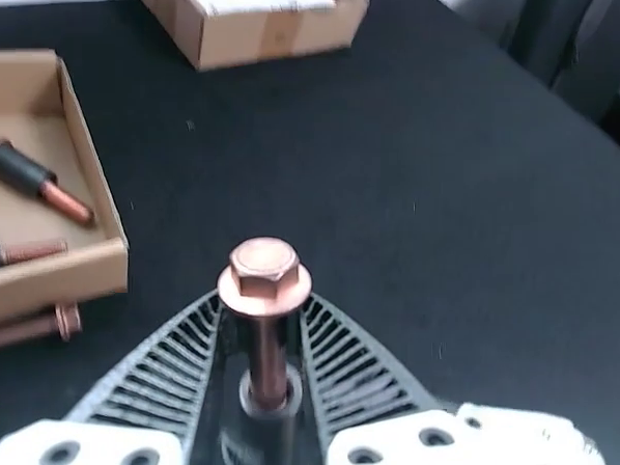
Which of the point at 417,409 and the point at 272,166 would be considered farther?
the point at 272,166

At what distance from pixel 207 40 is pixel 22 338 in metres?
0.26

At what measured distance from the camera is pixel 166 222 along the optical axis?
0.28 metres

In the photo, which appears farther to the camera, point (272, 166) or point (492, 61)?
point (492, 61)

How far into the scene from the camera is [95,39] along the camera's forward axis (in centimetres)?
36.1

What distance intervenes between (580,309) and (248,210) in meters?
0.27

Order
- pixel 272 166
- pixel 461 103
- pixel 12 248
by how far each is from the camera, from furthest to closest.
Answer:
pixel 461 103 > pixel 272 166 > pixel 12 248

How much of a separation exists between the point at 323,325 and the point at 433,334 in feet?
0.71

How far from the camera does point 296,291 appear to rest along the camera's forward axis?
0.11 m

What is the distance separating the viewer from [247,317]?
0.11 meters

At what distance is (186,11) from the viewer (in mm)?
367

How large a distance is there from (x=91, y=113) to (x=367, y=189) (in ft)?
0.67

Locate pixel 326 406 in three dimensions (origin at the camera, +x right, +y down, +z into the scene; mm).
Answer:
(3, 31, 85)

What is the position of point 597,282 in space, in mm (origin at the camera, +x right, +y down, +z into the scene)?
(236, 41, 394)

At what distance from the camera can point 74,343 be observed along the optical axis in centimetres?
22.8

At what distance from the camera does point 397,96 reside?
458 millimetres

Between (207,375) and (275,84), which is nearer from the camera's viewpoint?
(207,375)

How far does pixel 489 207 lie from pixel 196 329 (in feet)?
1.15

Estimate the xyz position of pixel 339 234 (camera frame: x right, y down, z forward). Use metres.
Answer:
(0.020, 0.001, 0.327)

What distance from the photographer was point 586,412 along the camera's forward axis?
12.38 inches

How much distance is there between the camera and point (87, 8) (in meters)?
0.38

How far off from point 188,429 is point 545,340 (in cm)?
32.1

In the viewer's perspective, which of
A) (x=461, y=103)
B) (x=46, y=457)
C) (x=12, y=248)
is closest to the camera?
(x=46, y=457)
